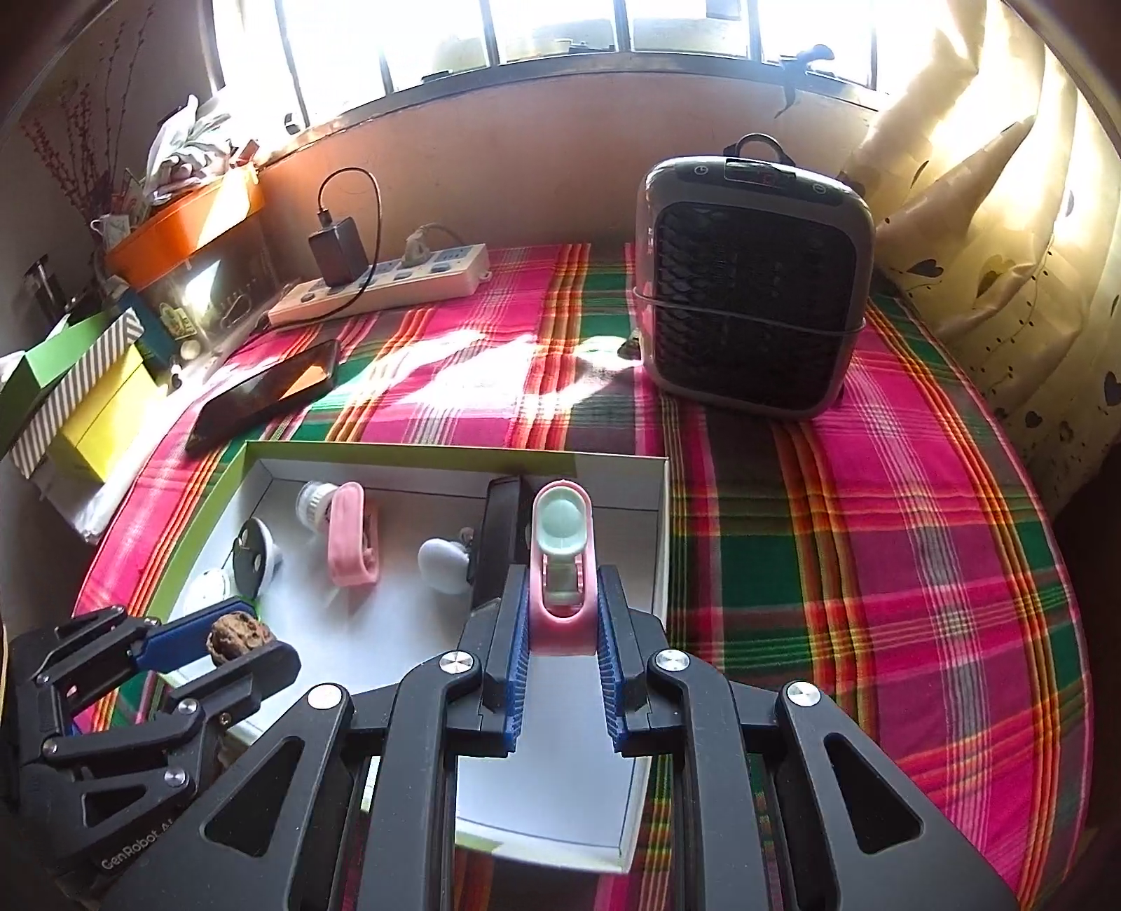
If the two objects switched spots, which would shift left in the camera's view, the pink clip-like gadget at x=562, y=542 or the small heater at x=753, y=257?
The small heater
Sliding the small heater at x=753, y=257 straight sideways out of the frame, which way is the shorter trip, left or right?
Right
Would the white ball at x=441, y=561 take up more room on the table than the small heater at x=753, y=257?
No
